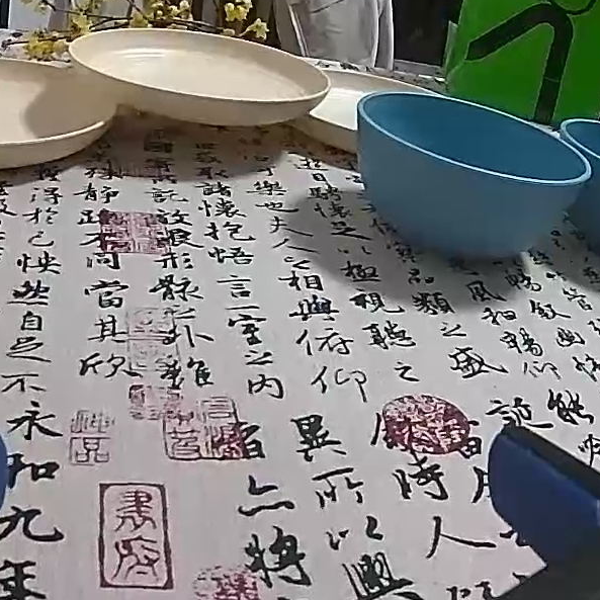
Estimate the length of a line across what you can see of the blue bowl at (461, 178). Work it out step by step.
Real size ≈ 12.5 cm
Opposite edges: (359, 150), (566, 209)
Apparent size = sqrt((566 - 359)^2 + (209 - 150)^2) = 215 px
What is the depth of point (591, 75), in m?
0.78
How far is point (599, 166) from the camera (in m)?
0.46
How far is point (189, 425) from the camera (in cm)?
28.9
